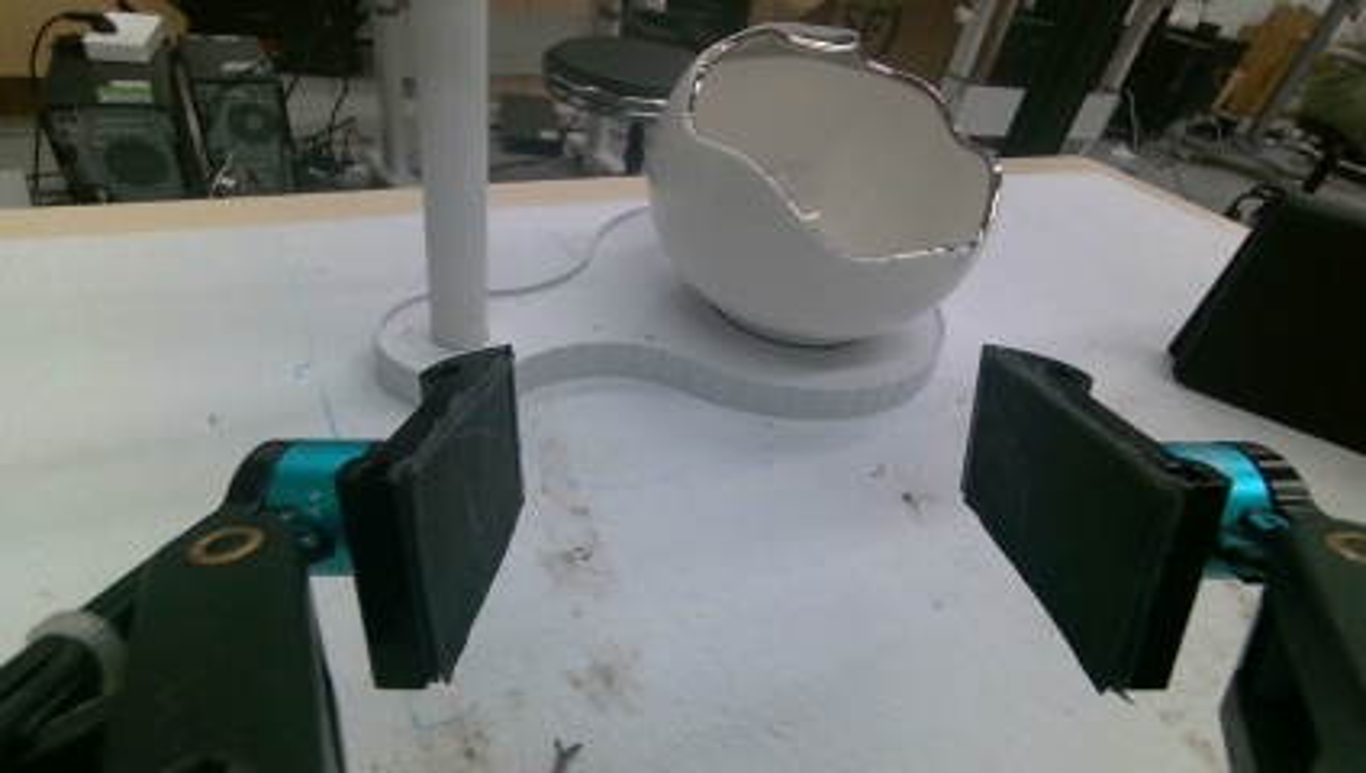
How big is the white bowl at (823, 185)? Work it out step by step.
Physical size ≈ 12.3 cm
Edges: (675, 95), (952, 288)
Size in pixels = √((952 − 675)² + (288 − 95)²) = 338 px
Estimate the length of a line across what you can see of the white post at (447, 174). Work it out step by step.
Physical size ≈ 1.9 cm
Edges: (424, 176), (486, 173)
Size in pixels = √((486 − 424)² + (176 − 173)²) = 62 px
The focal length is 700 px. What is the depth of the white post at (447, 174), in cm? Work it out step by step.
Depth = focal length × physical size ÷ size in pixels = 700 × 1.9 ÷ 62 = 21.5 cm
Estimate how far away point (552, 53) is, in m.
1.105
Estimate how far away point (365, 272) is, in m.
0.303
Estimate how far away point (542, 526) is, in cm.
21.1
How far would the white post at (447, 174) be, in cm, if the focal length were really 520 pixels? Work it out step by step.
Depth = focal length × physical size ÷ size in pixels = 520 × 1.9 ÷ 62 = 15.9 cm
